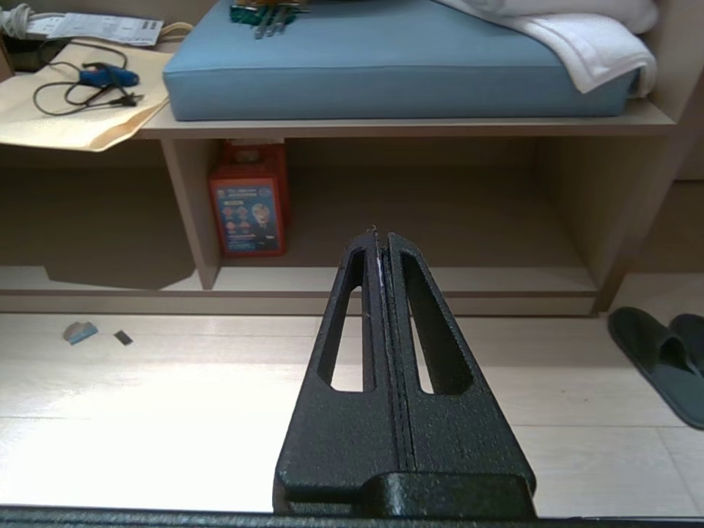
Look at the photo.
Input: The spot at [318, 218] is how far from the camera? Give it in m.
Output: 1.146 m
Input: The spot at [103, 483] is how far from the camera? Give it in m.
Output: 0.741 m
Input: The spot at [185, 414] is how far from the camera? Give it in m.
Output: 0.835 m
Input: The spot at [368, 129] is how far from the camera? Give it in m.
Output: 0.744 m
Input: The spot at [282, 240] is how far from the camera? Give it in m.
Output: 1.025 m
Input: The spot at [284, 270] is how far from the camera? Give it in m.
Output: 1.014 m
